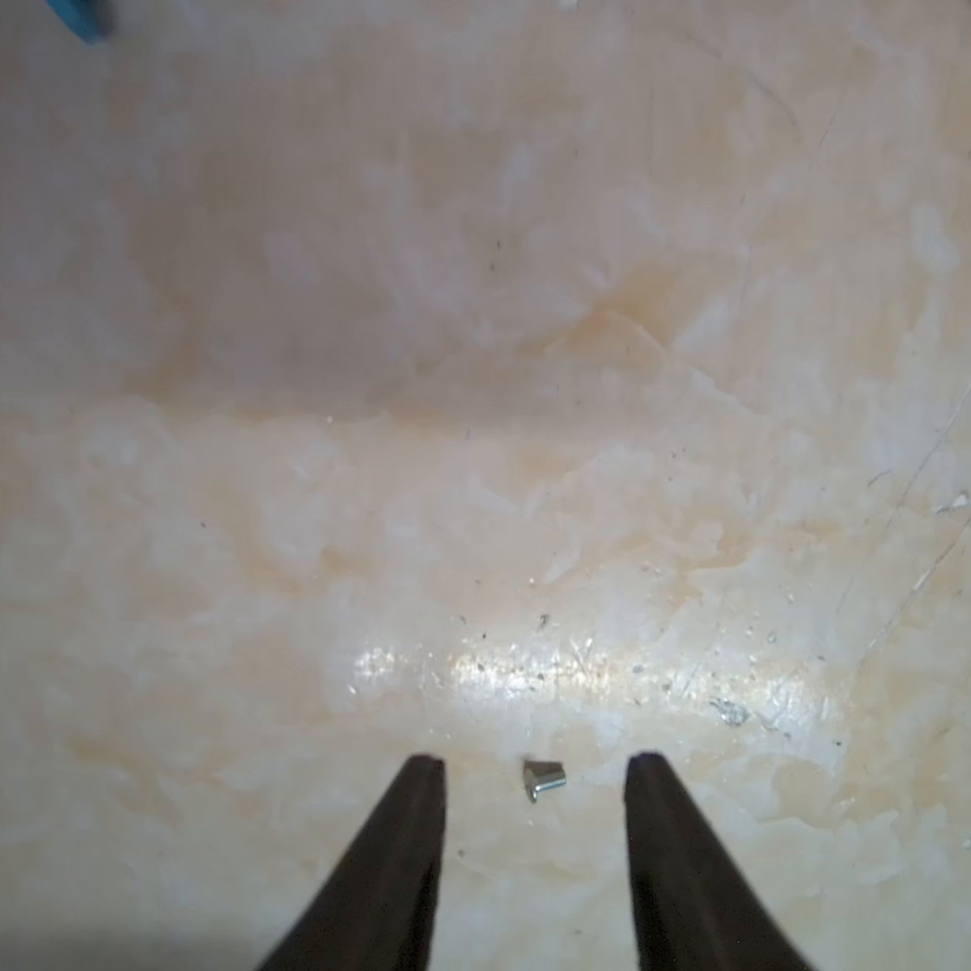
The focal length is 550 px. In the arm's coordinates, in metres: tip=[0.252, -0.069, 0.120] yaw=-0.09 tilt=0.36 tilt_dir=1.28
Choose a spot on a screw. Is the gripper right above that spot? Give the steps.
Screw: at (552, 782)
Where the gripper would land: (506, 586)
Gap right in the image ≈ 0.018 m
Gap up in the image ≈ -0.076 m
Image right, in the arm's axes = (cos(yaw), sin(yaw)) = (cos(-0.09), sin(-0.09)) = (0.996, -0.090)
Image up, in the arm's axes = (-sin(yaw), cos(yaw)) = (0.090, 0.996)
Move = gap right × image right + gap up × image up = 0.018 × (0.996, -0.090) + (-0.076) × (0.090, 0.996) = (0.011, -0.077) m
New position = tip + move = (0.252, -0.069) + (0.011, -0.077) = (0.263, -0.146) m
Distance to move = √(0.011² + (-0.077)²) = 0.078 m
Lined up (within 0.02 m)? 0.078 ≥ 0.02, so no
